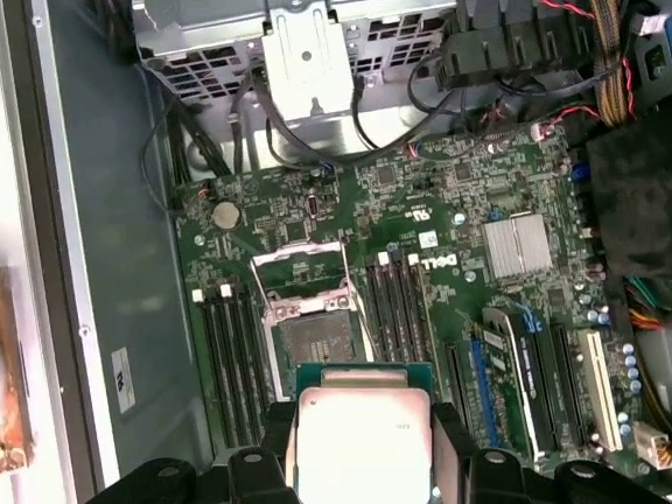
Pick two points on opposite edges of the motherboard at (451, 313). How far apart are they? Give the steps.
True size: about 30.8 cm
Edge pixels: (194, 335), (605, 300)
Size in the image = sqrt((605 - 194)^2 + (335 - 300)^2) = 412 px
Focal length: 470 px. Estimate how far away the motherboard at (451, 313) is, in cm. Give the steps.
Distance = focal length * true size / size in the image = 470 * 30.8 / 412 = 35.1 cm
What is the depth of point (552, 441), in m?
0.34
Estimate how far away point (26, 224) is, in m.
0.37
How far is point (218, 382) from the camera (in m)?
0.34
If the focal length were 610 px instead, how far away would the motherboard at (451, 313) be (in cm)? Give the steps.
Distance = focal length * true size / size in the image = 610 * 30.8 / 412 = 45.6 cm
